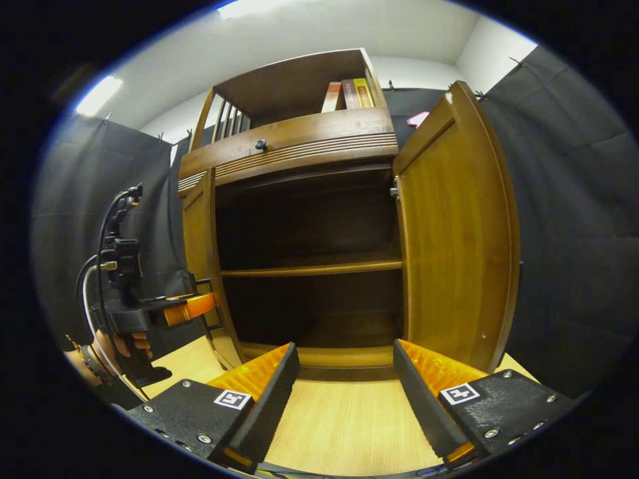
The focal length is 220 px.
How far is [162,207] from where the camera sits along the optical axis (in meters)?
1.10

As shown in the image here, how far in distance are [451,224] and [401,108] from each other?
1.08 metres

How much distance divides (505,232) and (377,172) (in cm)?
39.0

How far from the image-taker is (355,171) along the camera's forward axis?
0.44 meters

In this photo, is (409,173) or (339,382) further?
(339,382)

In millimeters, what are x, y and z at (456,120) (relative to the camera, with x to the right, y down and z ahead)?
(113, -118, 126)

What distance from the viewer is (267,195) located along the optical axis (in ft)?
2.16

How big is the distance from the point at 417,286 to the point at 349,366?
1.040 ft

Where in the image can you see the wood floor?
(342, 426)

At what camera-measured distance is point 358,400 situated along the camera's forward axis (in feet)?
1.31

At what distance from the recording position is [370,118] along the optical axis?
0.41 m

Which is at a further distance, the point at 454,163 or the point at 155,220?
the point at 155,220

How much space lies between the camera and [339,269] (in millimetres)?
437

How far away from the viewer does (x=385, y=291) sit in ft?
2.60

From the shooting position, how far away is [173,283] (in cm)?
106.6

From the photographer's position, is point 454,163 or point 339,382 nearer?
point 454,163

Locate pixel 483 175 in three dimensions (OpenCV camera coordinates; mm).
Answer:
(120, -55, 117)

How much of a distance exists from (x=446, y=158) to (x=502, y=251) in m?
0.12
